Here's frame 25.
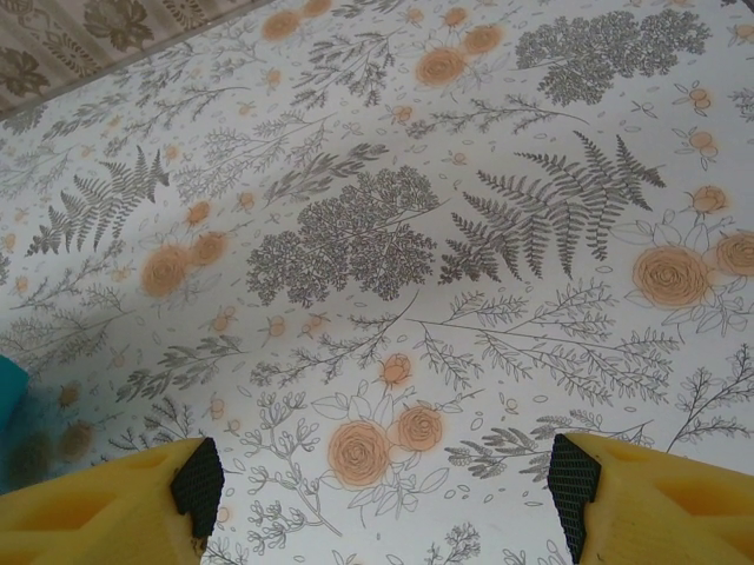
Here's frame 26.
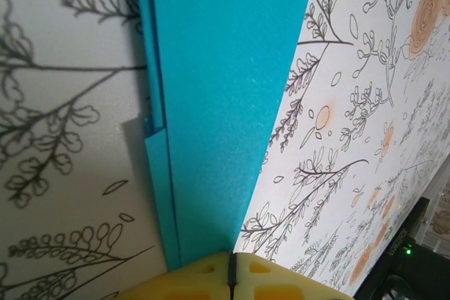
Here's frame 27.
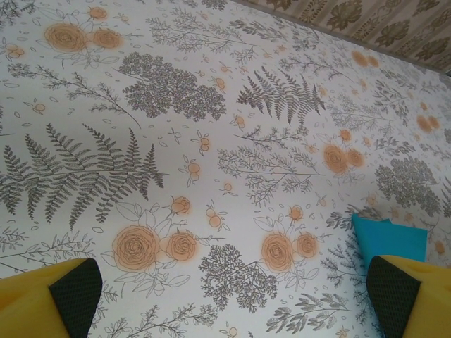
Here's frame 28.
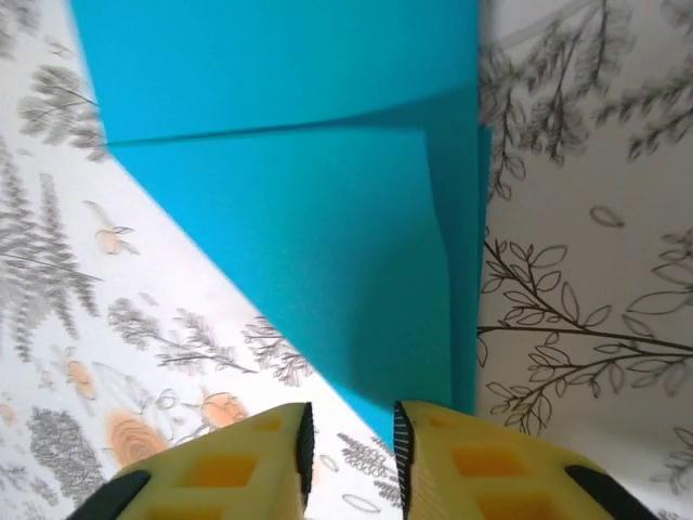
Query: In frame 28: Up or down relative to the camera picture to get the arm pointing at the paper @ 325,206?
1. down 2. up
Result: 2. up
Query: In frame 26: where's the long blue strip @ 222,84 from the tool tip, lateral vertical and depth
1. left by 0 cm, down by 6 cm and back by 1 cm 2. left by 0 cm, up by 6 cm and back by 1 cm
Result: 2. left by 0 cm, up by 6 cm and back by 1 cm
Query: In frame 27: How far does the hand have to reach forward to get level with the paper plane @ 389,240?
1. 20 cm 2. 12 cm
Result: 1. 20 cm
